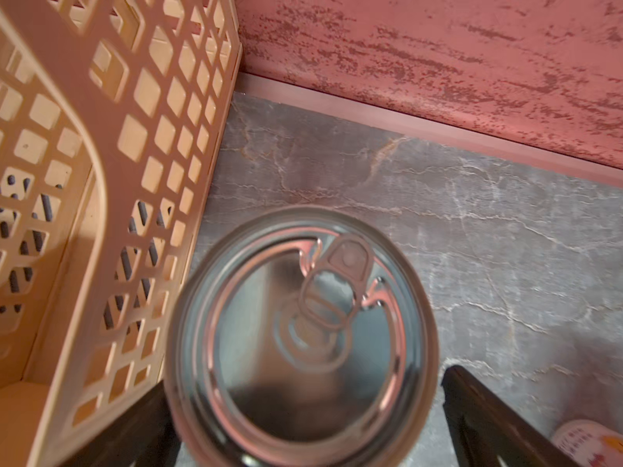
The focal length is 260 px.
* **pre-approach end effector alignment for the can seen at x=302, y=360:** 0.2 in to the left, 0.5 in up
